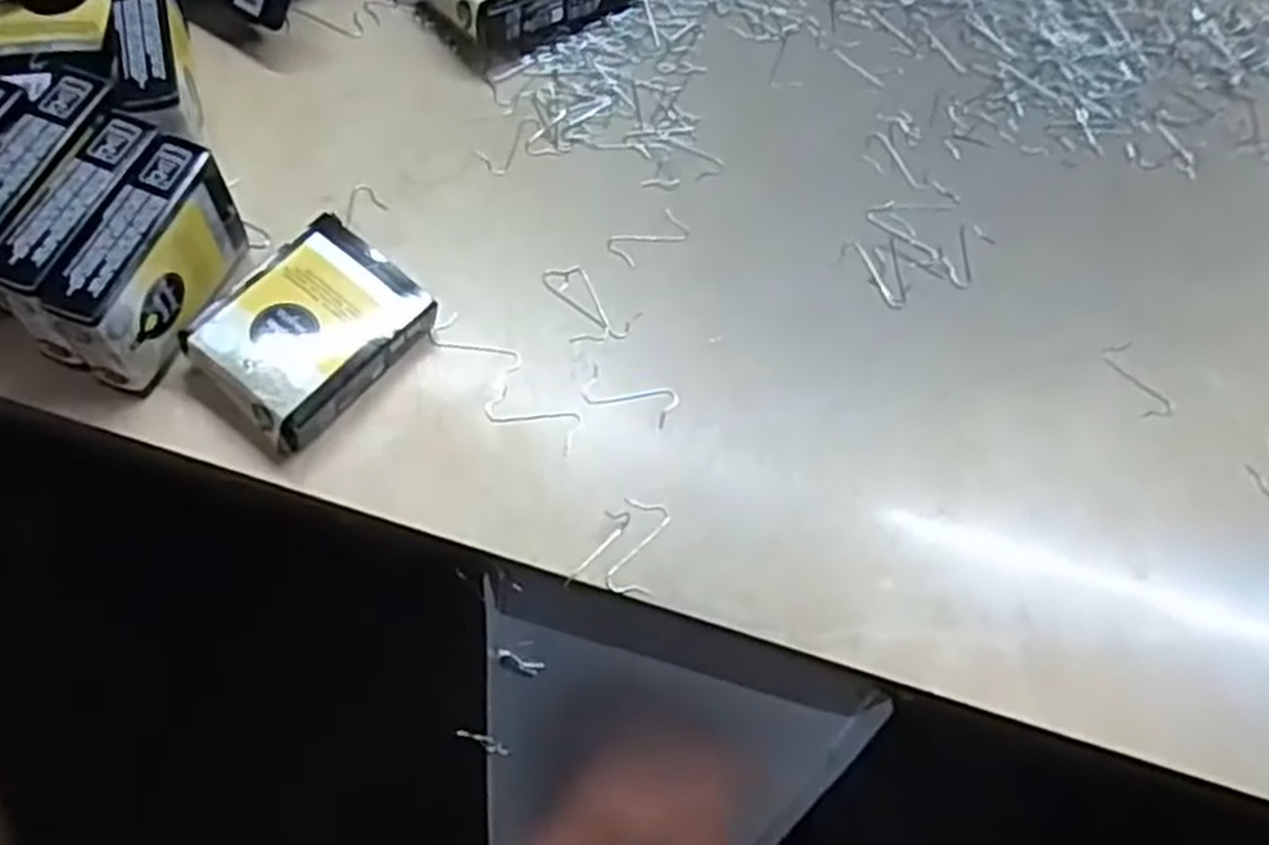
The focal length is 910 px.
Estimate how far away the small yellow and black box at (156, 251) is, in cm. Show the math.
Edges: (211, 155), (74, 354)
Real size: about 8.3 cm
Apparent size = sqrt((211 - 74)^2 + (354 - 155)^2) = 242 px
Depth = focal length * real size / apparent size = 910 * 8.3 / 242 = 31.2 cm
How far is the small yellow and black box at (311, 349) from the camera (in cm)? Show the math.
Edges: (231, 403), (385, 257)
Real size: about 7.7 cm
Apparent size = sqrt((385 - 231)^2 + (403 - 257)^2) = 212 px
Depth = focal length * real size / apparent size = 910 * 7.7 / 212 = 33.1 cm
